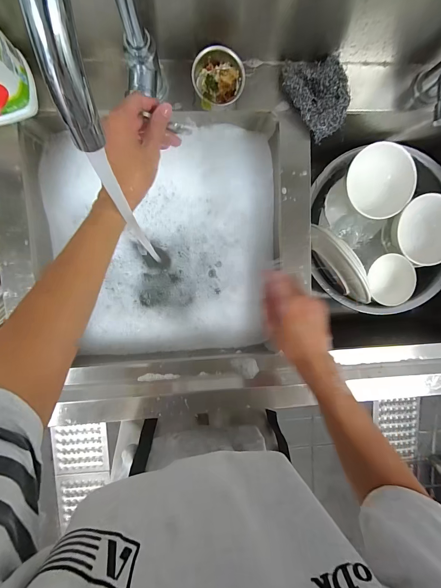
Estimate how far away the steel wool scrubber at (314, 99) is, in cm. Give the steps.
Opposite edges: (318, 60), (318, 144)
Real span ≈ 12.9 cm
Apparent span = 144 - 60 = 84 px
Focal length ≈ 280 px
Depth = focal length * real span / apparent span = 280 * 12.9 / 84 = 43.0 cm
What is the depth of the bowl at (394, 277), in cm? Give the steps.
Opposite edges: (391, 253), (391, 307)
Real span ≈ 12.1 cm
Apparent span = 307 - 253 = 54 px
Depth = focal length * real span / apparent span = 280 * 12.1 / 54 = 62.7 cm
